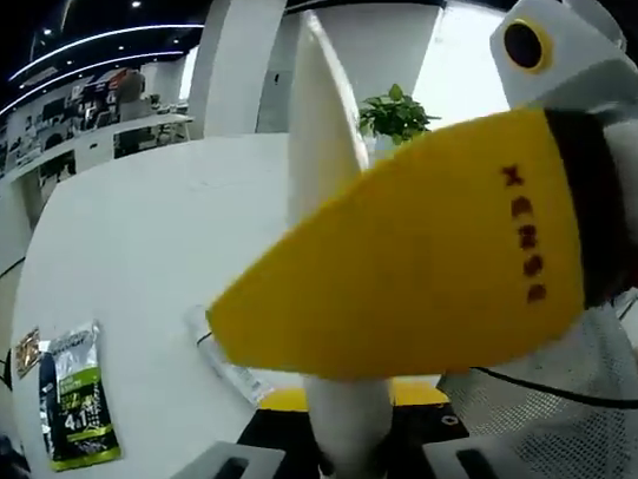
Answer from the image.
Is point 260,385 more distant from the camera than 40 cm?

no

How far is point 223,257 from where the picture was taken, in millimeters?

327 mm

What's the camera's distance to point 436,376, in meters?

0.208 m

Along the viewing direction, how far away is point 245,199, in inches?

19.2 in

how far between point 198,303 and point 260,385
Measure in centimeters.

13.0 cm

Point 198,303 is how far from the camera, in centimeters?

24.9 cm

